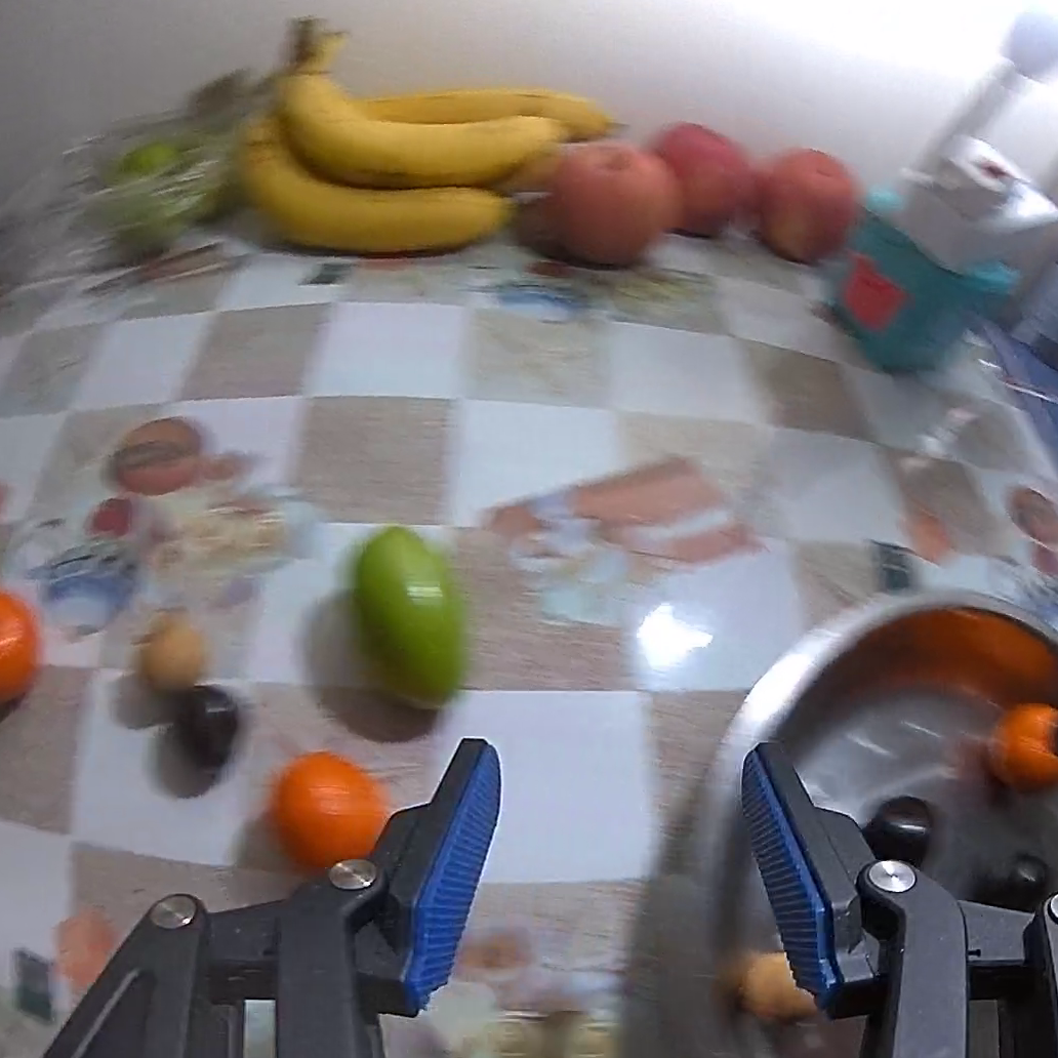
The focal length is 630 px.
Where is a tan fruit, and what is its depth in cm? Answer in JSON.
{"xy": [174, 654], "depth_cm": 16.0}
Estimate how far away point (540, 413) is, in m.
0.255
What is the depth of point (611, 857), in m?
0.182
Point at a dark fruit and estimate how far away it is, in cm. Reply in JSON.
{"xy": [207, 724], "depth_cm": 15.5}
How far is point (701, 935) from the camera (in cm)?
14.6
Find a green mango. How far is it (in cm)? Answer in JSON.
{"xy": [410, 613], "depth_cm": 17.2}
